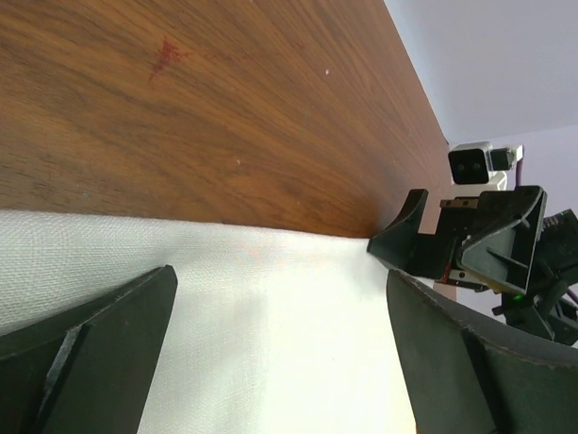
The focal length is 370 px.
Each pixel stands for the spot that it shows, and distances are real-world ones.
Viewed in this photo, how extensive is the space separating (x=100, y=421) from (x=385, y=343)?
1.091 ft

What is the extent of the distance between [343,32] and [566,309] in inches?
15.37

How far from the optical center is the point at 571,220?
0.367m

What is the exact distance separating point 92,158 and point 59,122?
15 mm

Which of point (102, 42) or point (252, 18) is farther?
point (252, 18)

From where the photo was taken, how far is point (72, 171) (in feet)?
0.413

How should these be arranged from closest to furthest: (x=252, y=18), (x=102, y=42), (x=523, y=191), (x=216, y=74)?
(x=102, y=42)
(x=216, y=74)
(x=252, y=18)
(x=523, y=191)

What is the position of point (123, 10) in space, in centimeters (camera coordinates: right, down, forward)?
(-6.6, -8.3, 14.8)

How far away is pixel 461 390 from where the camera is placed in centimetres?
8.1

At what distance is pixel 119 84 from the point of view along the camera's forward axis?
0.144m

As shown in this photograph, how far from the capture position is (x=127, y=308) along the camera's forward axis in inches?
4.27

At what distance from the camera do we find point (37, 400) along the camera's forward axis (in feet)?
0.235

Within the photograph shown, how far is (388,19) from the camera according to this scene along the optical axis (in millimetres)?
496

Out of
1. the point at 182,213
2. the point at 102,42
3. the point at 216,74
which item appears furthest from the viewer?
the point at 216,74

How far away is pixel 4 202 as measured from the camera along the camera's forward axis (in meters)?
0.109

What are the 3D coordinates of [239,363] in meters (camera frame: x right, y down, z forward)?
(-0.025, 0.075, 0.188)

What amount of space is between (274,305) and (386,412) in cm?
23.6

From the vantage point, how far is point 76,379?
0.084m

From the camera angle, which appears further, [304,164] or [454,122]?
[454,122]

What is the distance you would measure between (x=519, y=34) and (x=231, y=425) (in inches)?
26.63

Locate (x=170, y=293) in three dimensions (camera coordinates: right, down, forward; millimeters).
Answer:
(-47, 30, 145)

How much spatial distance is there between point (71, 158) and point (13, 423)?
0.283 ft

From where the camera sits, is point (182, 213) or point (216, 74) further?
point (216, 74)
